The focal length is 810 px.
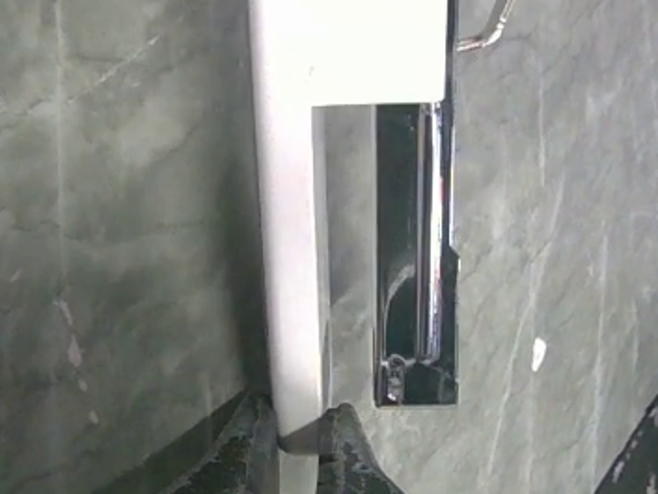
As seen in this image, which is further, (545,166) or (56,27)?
(545,166)

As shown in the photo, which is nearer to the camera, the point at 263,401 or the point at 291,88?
the point at 291,88

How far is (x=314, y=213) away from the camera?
12.2cm

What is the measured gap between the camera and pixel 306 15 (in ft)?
0.371

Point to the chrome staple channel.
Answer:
[418,245]

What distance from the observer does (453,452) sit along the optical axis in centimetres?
20.7

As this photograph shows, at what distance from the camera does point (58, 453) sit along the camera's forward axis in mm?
120

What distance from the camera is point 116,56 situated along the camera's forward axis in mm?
127

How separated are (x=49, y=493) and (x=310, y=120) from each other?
0.068 metres

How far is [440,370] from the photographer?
0.448 feet

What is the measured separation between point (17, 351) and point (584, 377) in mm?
204

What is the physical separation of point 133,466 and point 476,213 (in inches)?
4.53

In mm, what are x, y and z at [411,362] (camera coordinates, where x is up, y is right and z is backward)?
(-20, 14, -136)

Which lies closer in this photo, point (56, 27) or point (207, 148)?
point (56, 27)

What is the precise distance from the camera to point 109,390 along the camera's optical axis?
0.414 feet

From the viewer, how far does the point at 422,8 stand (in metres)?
0.114

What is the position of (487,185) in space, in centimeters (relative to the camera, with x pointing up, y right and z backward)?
(1.6, 4.2, -21.3)

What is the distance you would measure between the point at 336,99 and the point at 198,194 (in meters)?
0.035
